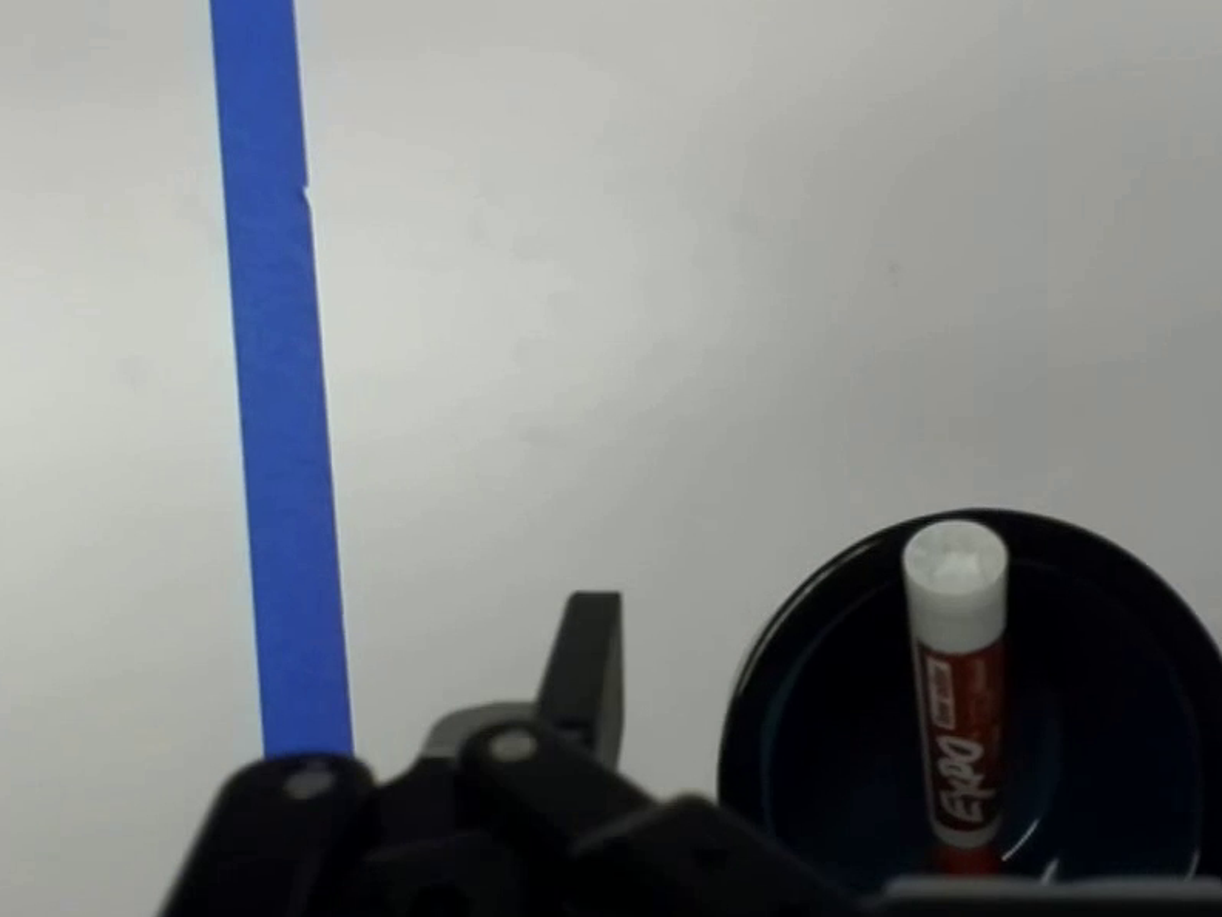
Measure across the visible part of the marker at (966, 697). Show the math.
True span ≈ 1.7 cm
Edge pixels: (917, 697), (1003, 697)
Apparent span = 1003 − 917 = 86 px
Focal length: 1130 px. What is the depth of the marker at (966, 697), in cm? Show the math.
Distance from the camera = focal length × true span ÷ apparent span = 1130 × 1.7 ÷ 86 = 22.3 cm
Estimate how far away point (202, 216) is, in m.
0.316
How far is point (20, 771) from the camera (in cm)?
30.1
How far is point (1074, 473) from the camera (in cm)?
31.4
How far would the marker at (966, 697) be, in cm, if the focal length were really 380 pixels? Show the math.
Distance from the camera = focal length × true span ÷ apparent span = 380 × 1.7 ÷ 86 = 7.5 cm
